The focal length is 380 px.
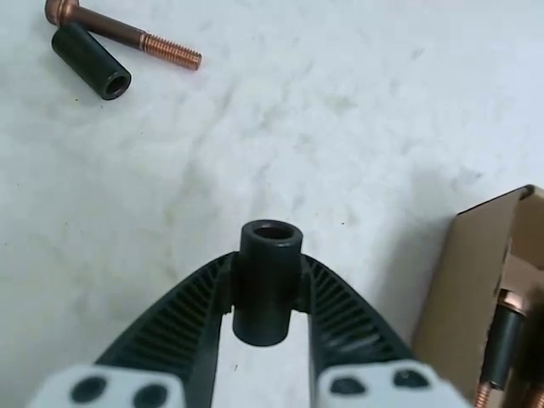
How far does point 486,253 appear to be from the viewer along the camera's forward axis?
0.164 metres

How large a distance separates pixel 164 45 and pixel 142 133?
4.7 centimetres

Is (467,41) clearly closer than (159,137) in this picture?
No

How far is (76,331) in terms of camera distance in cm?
15.6

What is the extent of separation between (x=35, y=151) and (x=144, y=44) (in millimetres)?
73

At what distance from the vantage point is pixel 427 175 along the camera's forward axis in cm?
21.4

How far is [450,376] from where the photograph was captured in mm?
148

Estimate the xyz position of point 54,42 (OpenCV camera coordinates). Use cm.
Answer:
(-10.5, -7.5, 17.8)

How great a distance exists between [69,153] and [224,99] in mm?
79

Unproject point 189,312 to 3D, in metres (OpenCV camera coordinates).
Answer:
(-0.023, 0.027, 0.096)

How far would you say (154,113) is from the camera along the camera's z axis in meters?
0.191

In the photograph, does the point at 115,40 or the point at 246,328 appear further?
the point at 115,40

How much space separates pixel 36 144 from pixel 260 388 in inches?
5.81

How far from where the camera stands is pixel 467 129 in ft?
0.753

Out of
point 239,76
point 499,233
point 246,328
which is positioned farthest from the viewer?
point 239,76

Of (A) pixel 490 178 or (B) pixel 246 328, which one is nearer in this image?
(B) pixel 246 328

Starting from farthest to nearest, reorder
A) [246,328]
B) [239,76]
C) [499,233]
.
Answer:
[239,76]
[499,233]
[246,328]

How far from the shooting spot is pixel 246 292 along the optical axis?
4.72 inches

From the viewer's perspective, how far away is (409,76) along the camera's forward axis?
0.232 meters

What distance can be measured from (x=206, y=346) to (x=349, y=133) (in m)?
0.152

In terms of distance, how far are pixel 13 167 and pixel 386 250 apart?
178 mm

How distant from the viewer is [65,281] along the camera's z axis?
16.0 cm

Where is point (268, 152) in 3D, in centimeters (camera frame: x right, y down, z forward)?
(-0.6, -2.7, 19.8)
